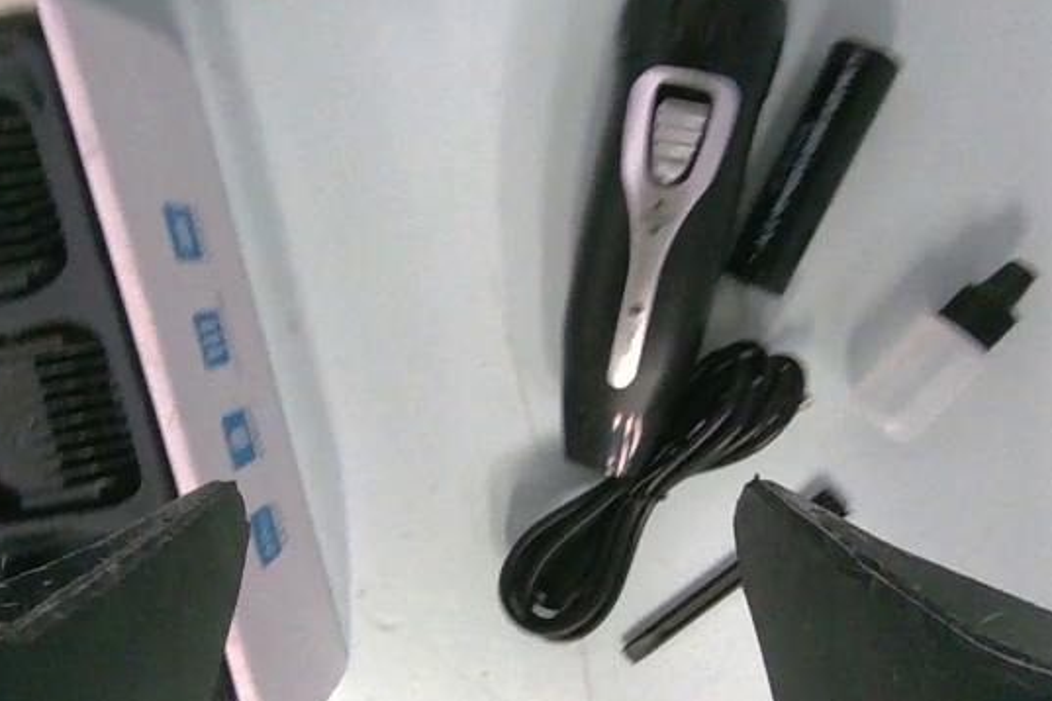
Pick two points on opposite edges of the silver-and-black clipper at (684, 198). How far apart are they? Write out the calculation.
Actual size: about 3.5 cm
Opposite edges: (595, 181), (737, 209)
Size in the image = sqrt((737 - 595)^2 + (209 - 181)^2) = 145 px
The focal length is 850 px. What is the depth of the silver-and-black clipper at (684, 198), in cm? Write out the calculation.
Depth = focal length * actual size / size in the image = 850 * 3.5 / 145 = 20.5 cm
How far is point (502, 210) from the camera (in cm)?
24.6
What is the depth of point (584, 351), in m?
0.219
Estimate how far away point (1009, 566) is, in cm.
23.8
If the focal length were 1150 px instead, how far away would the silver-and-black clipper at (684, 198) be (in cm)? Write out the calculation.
Depth = focal length * actual size / size in the image = 1150 * 3.5 / 145 = 27.8 cm
